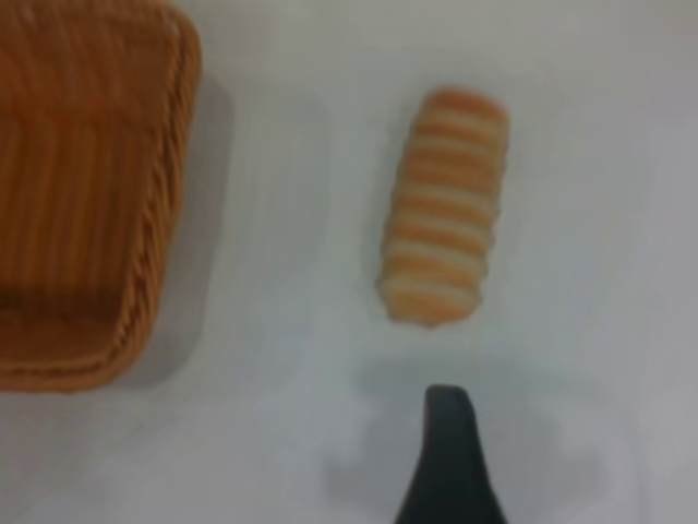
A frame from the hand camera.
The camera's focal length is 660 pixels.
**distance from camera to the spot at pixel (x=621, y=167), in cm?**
About 42.5 centimetres.

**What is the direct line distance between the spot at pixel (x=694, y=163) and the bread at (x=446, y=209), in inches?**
Looks like 7.0 inches.

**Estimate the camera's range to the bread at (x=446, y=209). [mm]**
372 millimetres or so.

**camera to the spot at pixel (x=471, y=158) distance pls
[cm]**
Roughly 38.0 centimetres.

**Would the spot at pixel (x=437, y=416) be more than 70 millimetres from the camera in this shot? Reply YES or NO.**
YES

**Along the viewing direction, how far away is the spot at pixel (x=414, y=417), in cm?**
Around 38.7 centimetres.

